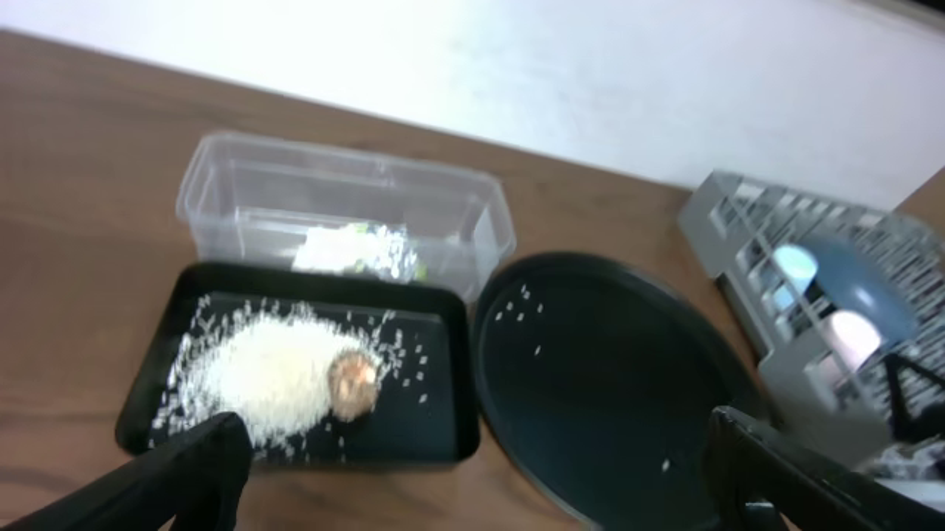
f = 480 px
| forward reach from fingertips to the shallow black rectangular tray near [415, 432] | 25.1 centimetres |
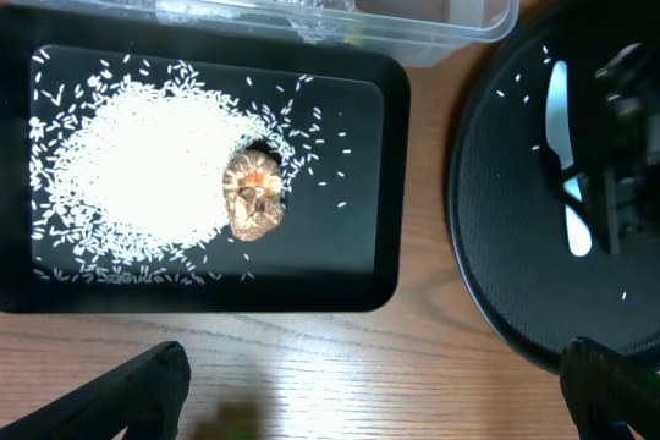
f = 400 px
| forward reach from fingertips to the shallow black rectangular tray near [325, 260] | 20.5 centimetres |
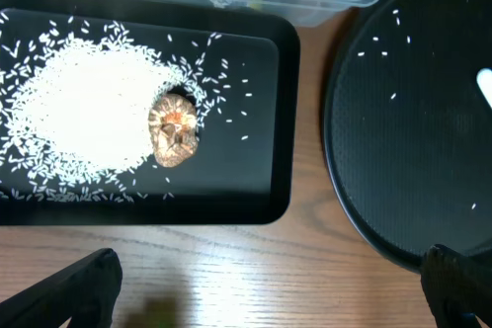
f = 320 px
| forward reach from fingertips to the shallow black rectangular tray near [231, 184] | 20.4 centimetres |
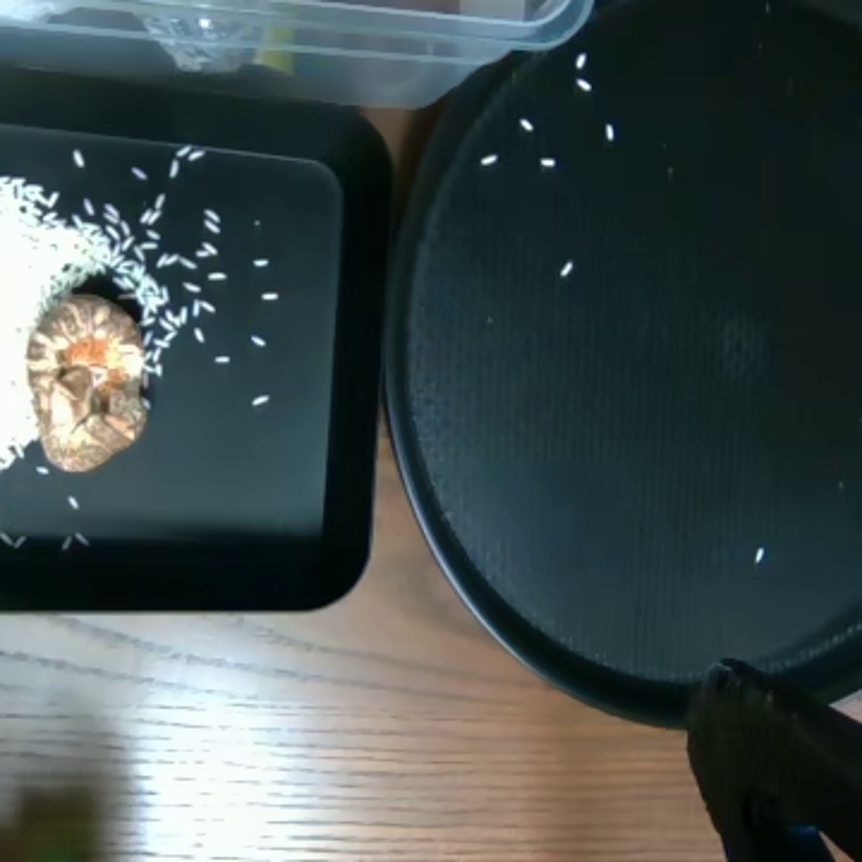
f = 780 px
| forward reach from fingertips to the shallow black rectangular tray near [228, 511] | 20.5 centimetres |
